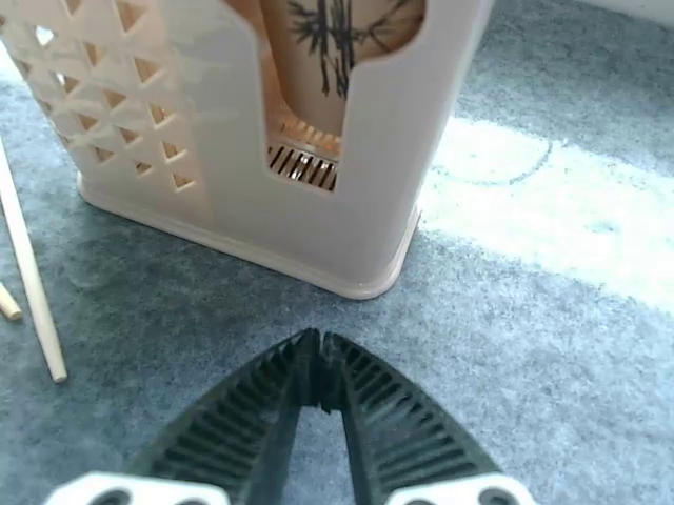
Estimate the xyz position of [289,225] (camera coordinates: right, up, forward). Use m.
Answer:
(-0.021, 0.010, 0.166)

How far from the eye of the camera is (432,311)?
0.617 ft

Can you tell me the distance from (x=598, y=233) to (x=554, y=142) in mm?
59

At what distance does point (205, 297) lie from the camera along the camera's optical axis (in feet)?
0.59

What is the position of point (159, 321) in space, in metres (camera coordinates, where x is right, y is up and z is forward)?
(-0.069, -0.025, 0.173)

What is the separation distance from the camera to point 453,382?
0.17 meters

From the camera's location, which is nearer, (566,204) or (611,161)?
(566,204)

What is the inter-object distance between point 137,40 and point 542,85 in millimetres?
235

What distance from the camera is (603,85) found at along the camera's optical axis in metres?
0.29

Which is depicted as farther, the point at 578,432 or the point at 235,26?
the point at 578,432

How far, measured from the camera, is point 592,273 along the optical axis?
20.8cm

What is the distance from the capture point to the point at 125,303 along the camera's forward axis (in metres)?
0.17

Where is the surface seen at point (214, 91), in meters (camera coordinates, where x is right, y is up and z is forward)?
(-0.035, 0.043, 0.125)

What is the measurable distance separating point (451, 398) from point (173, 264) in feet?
0.38

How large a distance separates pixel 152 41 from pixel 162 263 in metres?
0.09

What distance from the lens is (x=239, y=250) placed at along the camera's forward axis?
0.620 ft

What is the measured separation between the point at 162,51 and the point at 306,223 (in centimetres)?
6.6

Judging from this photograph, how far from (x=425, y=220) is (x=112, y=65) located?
13.5 cm

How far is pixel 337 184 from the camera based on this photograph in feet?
0.46

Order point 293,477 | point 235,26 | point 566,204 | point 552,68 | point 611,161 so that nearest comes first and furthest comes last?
point 235,26 < point 293,477 < point 566,204 < point 611,161 < point 552,68

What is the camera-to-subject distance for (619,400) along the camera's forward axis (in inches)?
6.97

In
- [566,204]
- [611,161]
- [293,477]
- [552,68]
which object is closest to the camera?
[293,477]
